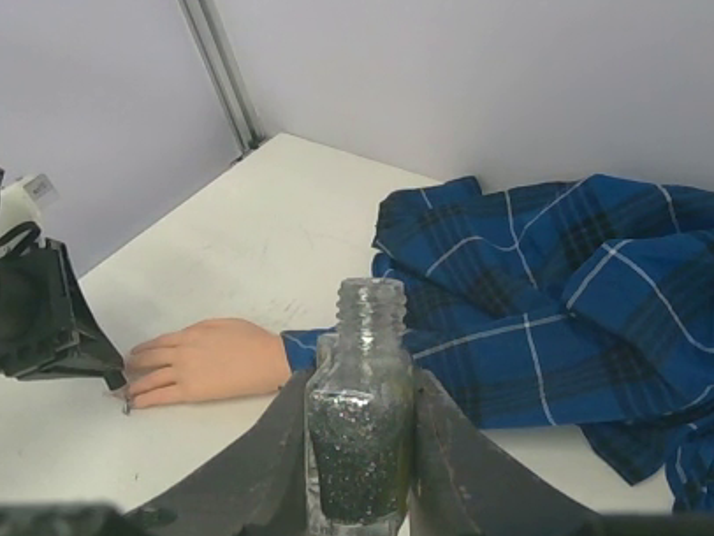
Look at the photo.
Q: How far is the uncapped glittery bottle at (359,354) from me, looking through this camera? I need it in centimeters. Number only.
A: 11.4
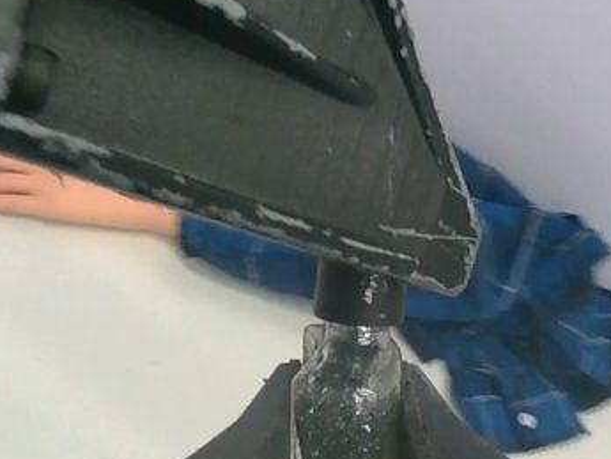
Q: How far is the blue checked sleeve at (530,323) from me, looking through this camera? I need it in centimeters. Number only.
A: 66.7
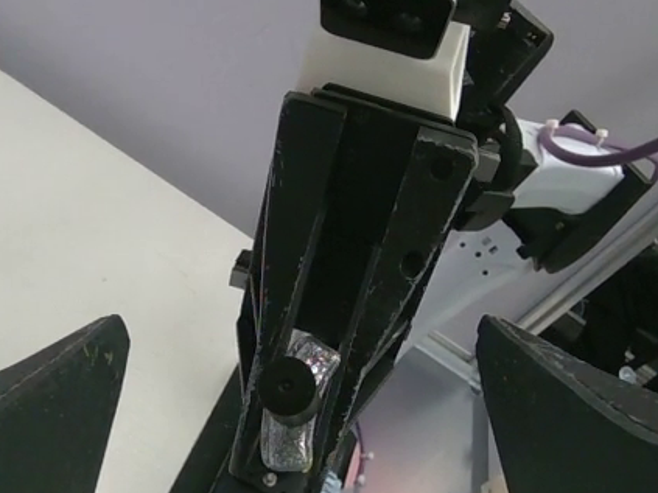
Q: How far is the bottle at (290,406) from me, looking through this camera? I need it in centimeters. Number only.
A: 15.6
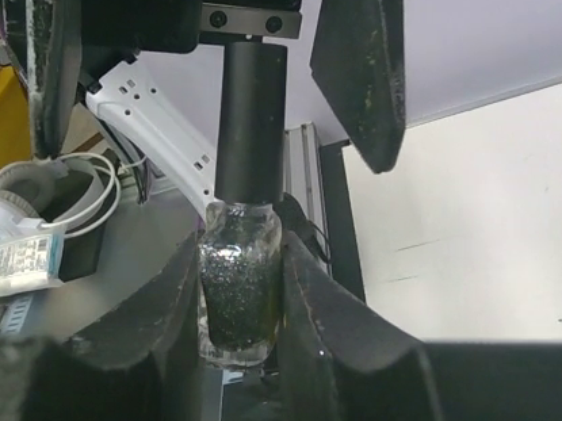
Q: How far is the white table at (517,242) from me, looking through this camera? I need it in centimeters. Number only.
A: 57.1
